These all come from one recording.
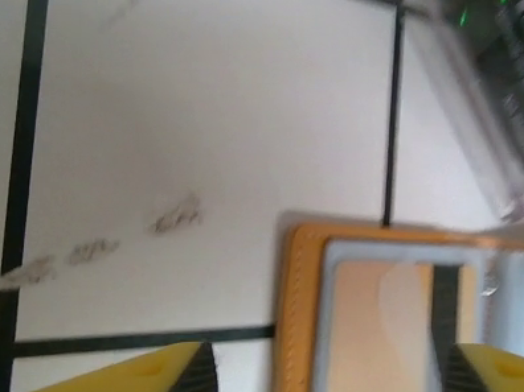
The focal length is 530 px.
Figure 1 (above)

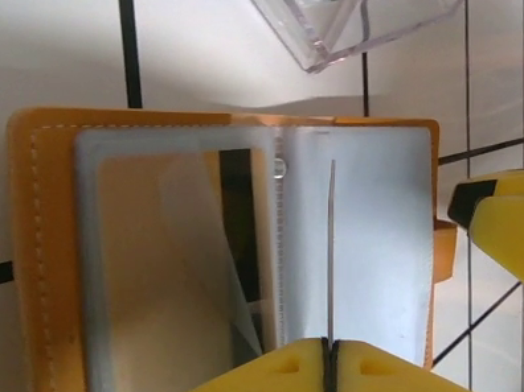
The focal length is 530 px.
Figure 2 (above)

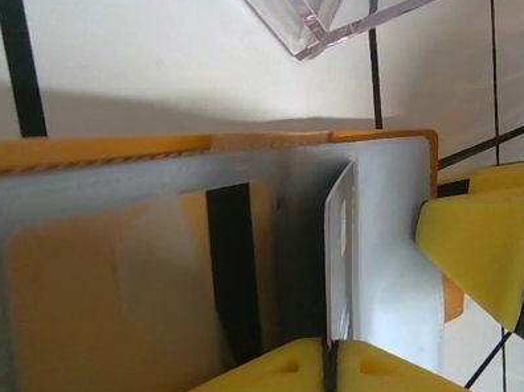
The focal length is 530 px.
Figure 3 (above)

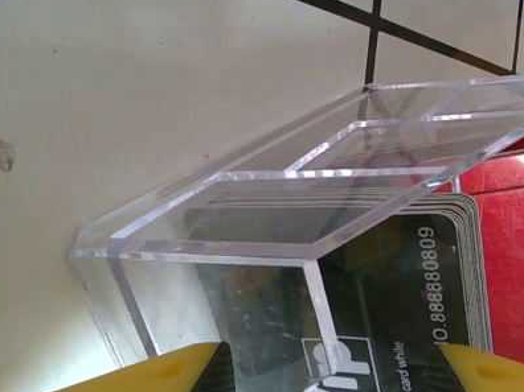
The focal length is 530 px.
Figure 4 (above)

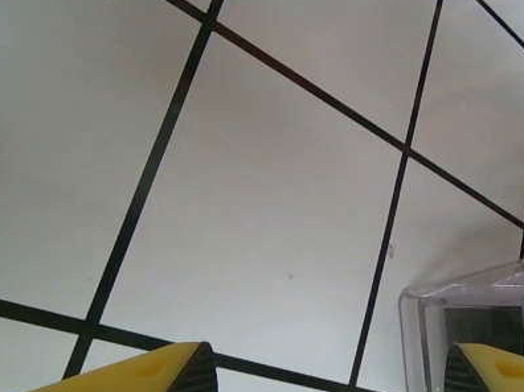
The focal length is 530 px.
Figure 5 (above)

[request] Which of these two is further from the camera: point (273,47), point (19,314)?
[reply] point (273,47)
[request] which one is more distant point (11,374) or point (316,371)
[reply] point (316,371)
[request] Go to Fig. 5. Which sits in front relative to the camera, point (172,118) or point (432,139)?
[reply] point (172,118)
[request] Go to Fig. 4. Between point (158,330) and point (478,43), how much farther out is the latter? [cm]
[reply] 8.2 cm
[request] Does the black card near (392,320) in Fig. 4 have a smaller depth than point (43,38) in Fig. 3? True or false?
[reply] false
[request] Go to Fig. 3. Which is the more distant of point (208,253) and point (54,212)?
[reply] point (208,253)
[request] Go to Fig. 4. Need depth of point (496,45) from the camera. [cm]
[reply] 20.1 cm
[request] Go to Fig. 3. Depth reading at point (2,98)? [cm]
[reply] 8.2 cm
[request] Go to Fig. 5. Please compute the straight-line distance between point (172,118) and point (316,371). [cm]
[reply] 10.1 cm
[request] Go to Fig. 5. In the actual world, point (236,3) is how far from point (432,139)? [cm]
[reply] 10.7 cm
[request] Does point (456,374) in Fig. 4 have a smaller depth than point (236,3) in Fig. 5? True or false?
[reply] true
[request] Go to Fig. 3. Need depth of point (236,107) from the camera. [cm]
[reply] 11.5 cm
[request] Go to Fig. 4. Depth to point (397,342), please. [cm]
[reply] 10.8 cm
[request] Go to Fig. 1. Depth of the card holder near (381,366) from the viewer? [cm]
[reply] 14.7 cm
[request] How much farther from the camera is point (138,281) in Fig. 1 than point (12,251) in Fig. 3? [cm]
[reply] 6.3 cm
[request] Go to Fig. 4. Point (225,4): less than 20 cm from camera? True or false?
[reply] true
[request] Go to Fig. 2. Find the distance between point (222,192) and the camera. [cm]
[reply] 13.5 cm
